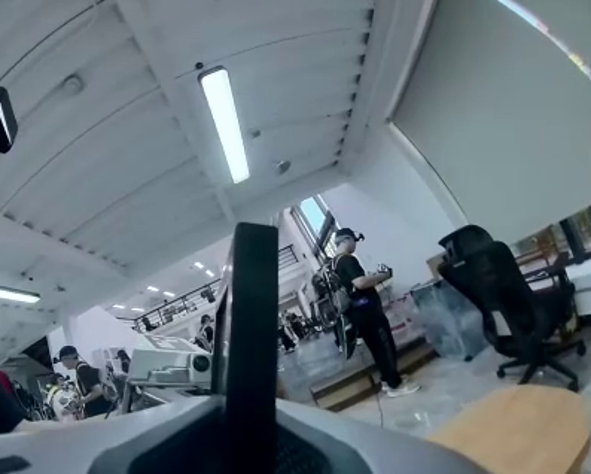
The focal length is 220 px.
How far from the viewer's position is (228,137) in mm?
1654

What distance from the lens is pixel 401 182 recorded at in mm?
2647

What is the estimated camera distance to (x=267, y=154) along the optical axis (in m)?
2.53

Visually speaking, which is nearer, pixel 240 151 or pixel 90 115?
pixel 90 115

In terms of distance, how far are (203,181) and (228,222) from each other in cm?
83.2

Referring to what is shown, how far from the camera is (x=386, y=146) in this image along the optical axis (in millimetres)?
2618

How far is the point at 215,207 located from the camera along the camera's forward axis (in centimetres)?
275.6

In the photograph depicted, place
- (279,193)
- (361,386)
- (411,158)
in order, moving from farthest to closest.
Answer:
(279,193) > (411,158) > (361,386)

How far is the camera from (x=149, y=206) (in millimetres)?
2080

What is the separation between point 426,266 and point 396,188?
971mm

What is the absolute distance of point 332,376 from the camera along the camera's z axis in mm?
2356

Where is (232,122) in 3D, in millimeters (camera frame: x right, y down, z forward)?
(-412, -842, 1570)

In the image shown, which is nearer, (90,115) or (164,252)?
(90,115)

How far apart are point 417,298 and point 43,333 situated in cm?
551.2

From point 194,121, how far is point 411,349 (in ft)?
10.10

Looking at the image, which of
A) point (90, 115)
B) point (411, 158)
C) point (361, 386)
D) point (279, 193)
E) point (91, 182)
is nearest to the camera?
point (90, 115)

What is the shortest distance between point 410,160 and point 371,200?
92.5 centimetres

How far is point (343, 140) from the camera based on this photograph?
302.7 centimetres

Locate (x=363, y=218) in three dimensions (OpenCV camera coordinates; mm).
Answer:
(1036, -293, 3549)

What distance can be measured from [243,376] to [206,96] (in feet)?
5.30

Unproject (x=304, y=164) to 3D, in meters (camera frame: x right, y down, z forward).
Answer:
(0.134, -0.952, 3.064)

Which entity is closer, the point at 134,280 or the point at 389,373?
the point at 389,373

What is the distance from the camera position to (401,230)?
292.5cm
